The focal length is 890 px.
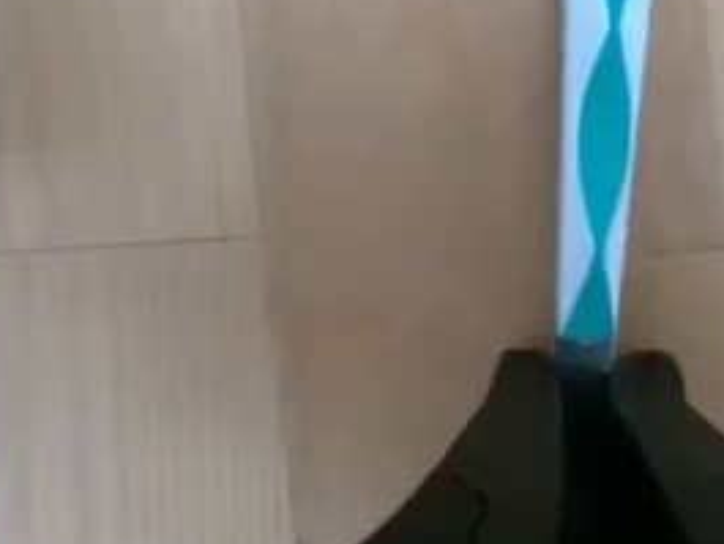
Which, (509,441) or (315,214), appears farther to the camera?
(315,214)

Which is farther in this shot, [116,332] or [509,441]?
[116,332]

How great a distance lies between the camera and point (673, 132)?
0.10 meters

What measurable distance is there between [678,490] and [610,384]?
26 millimetres

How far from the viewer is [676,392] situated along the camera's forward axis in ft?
0.30

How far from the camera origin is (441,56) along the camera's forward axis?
9.8 cm

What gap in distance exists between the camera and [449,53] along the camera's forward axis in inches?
3.86

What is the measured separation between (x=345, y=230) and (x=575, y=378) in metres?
0.03

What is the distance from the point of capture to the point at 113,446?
4.54 inches

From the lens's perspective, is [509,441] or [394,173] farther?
[394,173]

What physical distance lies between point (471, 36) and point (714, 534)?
0.193ft

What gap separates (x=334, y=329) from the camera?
107 mm

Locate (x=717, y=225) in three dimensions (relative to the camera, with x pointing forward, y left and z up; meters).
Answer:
(0.097, -0.041, 0.005)

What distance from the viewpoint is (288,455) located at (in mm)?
111

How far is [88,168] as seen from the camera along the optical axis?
10.8cm

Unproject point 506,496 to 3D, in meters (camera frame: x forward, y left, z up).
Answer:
(0.070, -0.012, -0.018)

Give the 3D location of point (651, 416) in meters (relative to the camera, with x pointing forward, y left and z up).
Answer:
(0.084, -0.029, -0.014)

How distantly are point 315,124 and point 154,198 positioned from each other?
0.069 ft

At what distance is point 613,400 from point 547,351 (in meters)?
0.01

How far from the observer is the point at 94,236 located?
110 mm
